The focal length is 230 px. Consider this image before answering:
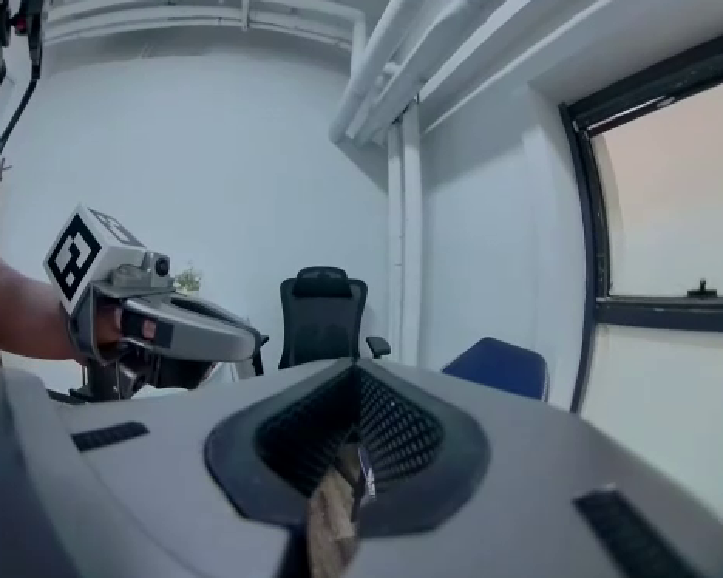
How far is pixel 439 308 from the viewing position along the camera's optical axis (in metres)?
1.293

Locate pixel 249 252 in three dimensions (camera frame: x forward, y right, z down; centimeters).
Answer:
(133.8, -69.4, -21.1)

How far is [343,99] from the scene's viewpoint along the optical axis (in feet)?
3.436

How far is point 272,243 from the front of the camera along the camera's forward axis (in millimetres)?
1383

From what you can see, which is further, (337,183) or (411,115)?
(337,183)

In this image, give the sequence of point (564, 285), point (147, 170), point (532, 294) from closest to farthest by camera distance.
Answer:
point (564, 285), point (532, 294), point (147, 170)

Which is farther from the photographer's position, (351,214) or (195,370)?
(351,214)

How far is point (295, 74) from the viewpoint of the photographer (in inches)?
50.00

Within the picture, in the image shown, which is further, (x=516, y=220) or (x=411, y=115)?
(x=411, y=115)

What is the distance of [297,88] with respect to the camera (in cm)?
129.5

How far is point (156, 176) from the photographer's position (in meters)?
1.063

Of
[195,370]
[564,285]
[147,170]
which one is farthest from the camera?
[147,170]

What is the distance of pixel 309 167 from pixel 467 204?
3.410 feet

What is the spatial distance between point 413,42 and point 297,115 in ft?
3.163

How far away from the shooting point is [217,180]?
1210mm

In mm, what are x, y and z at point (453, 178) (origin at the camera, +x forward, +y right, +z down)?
(1104, 498, -573)

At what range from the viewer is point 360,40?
1001 mm

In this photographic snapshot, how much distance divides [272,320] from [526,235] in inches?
55.61

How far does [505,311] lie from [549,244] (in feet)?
1.058

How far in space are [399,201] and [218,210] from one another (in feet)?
3.632

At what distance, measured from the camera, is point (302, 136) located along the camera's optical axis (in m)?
1.364

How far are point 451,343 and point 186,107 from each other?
2252 millimetres

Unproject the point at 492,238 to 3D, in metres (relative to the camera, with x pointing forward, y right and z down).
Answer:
(0.928, 0.571, -0.204)
